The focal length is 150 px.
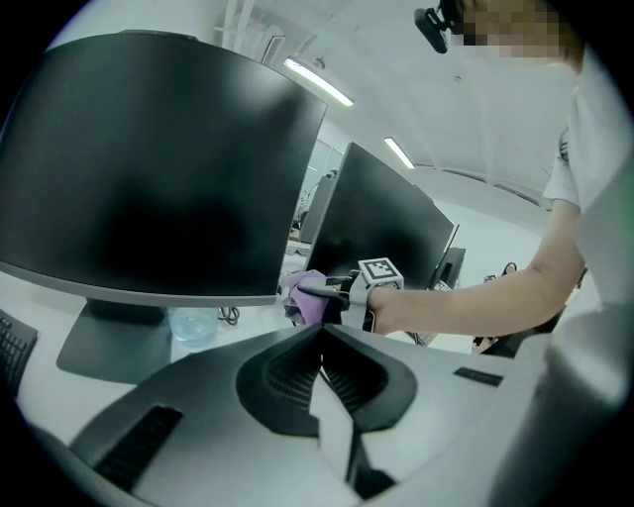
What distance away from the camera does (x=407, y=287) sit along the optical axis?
19.54 inches

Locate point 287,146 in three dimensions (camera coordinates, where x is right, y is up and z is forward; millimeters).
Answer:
(-41, 136, 167)

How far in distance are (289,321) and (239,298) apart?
0.217 meters

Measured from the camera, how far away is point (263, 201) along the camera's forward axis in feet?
0.565

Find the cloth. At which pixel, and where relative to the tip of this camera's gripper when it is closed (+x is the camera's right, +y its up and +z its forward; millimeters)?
(305,296), offset (-35, -31, 164)

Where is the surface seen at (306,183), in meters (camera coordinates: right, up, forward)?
(-0.260, 1.351, 2.798)

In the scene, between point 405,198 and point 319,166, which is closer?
point 405,198

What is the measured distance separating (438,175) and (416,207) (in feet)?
16.313

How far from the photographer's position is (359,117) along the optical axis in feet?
8.677

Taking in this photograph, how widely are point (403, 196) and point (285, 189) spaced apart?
308 millimetres

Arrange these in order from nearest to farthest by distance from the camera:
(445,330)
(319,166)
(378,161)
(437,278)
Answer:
1. (445,330)
2. (378,161)
3. (437,278)
4. (319,166)

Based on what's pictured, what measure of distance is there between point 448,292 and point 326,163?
10.600ft

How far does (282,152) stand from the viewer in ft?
0.547

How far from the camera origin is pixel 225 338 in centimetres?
24.3

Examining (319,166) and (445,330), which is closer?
(445,330)

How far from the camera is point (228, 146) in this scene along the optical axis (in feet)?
0.426

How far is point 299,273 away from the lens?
0.320 meters

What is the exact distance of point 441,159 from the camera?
295.9 cm
